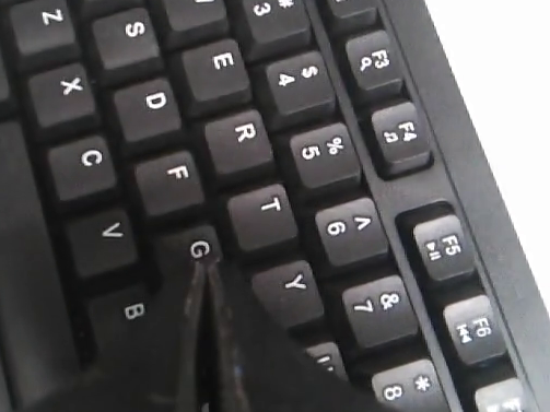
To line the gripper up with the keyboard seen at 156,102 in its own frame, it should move 1 cm left and 4 cm up.
